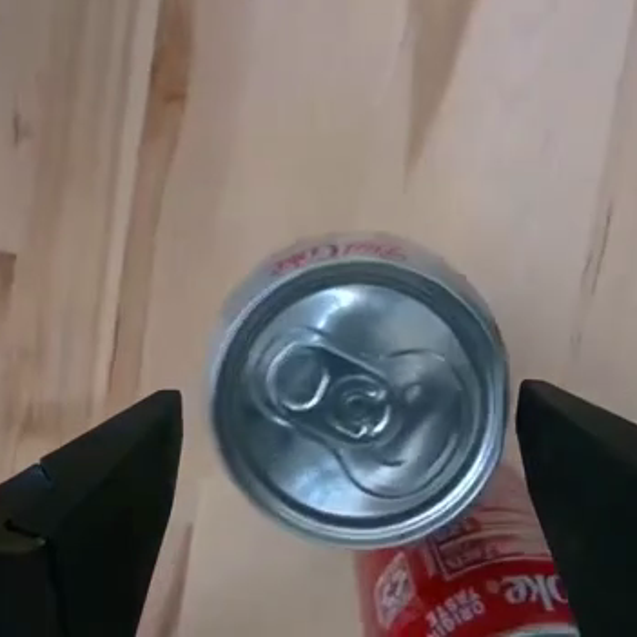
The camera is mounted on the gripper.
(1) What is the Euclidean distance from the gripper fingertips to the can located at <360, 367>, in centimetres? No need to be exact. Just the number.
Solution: 1
